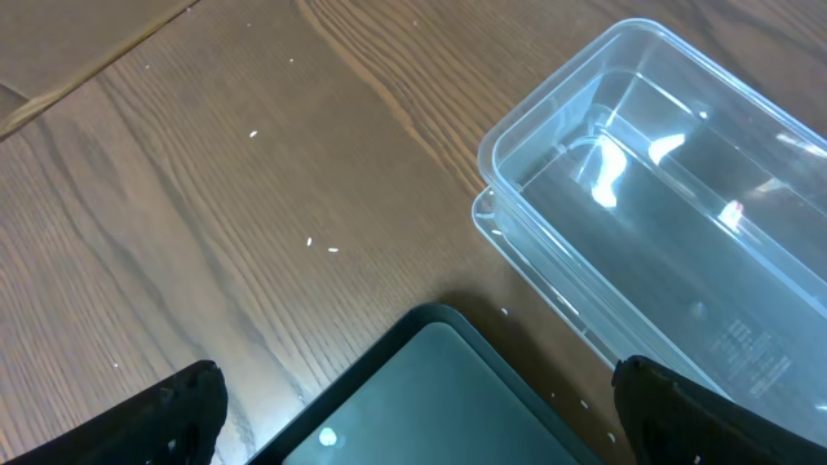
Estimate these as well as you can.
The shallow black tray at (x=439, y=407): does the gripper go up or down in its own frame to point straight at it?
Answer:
Down
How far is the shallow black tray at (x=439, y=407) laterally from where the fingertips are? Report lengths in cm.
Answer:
1.7 cm to the right
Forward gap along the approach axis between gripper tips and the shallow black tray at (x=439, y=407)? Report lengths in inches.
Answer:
Roughly 5.3 in
